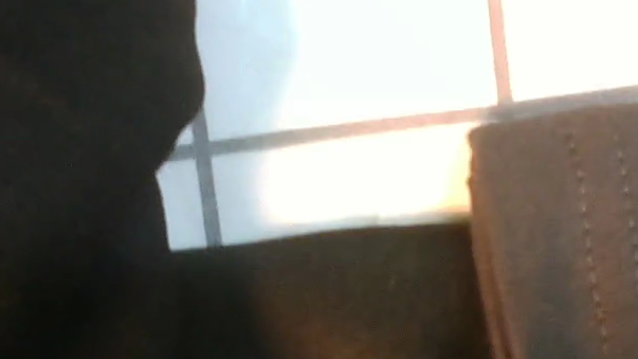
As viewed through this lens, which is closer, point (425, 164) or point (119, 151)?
point (119, 151)

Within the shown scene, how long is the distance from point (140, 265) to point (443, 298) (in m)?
0.043

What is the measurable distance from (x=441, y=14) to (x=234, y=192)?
4.0 cm

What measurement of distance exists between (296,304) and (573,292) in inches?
1.54

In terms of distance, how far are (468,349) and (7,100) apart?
0.069m

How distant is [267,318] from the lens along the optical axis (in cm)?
13.6

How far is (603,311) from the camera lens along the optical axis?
12.2cm

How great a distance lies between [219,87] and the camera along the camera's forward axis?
144 mm

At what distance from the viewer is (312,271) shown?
13.8 cm

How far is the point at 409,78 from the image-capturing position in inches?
5.61

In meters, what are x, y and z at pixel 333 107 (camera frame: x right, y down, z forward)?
(0.002, -0.011, 0.143)

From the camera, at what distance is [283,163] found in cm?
14.3

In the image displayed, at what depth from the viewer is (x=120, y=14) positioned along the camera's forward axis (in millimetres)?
116

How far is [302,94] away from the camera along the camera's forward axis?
143mm

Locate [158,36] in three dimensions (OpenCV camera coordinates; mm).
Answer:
(-20, -17, 121)

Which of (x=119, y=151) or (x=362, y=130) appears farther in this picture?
(x=362, y=130)

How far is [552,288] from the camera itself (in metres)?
0.124

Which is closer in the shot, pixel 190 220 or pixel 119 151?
pixel 119 151

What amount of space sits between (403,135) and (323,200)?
0.61 inches

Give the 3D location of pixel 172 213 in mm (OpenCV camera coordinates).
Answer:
(-22, 5, 143)
